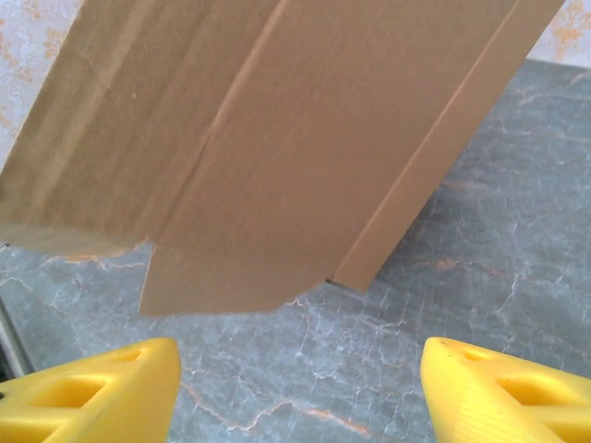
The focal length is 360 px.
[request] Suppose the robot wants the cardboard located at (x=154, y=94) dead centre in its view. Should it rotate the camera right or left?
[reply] left
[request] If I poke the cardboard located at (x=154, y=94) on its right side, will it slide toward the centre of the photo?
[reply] no
